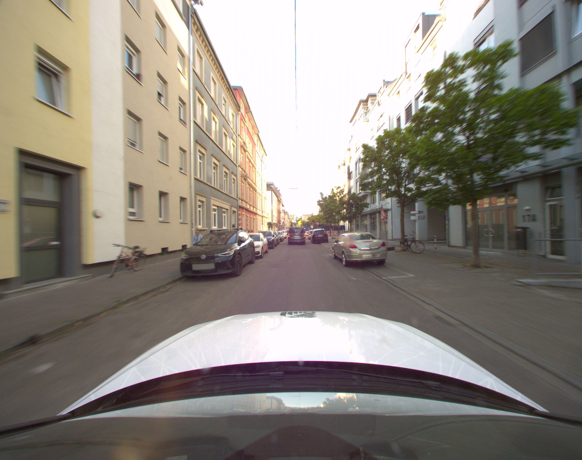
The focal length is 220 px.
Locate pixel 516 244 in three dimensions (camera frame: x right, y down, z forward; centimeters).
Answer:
(987, 67, 971)

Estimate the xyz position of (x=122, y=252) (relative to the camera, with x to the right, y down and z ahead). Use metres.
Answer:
(-5.81, 0.78, 7.34)

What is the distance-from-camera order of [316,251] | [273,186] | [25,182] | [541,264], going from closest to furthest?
[25,182] → [541,264] → [316,251] → [273,186]

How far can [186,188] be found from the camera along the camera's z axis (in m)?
12.6

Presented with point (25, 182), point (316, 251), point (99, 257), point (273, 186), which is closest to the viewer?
point (25, 182)

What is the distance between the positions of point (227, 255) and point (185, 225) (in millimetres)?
6691

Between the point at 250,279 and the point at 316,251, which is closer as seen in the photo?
the point at 250,279

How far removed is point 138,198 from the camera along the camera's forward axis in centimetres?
901

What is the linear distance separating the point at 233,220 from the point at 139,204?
14.3 m

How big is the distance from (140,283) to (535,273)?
11432mm

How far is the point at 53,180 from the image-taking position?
6059mm

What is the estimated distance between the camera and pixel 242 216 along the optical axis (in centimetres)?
2544

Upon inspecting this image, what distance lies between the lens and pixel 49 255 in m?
5.96

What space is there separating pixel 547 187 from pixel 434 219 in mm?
14404

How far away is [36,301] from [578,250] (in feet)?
41.9

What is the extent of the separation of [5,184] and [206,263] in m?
4.57

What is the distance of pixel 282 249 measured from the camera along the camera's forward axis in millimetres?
17185

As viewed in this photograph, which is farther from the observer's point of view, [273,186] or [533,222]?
[273,186]

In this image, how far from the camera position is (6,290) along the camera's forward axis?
485cm

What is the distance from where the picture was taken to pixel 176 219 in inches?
451

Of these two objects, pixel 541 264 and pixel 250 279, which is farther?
pixel 541 264

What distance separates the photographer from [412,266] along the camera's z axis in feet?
27.3

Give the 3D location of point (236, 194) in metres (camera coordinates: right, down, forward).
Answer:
(-6.31, -3.59, 23.39)
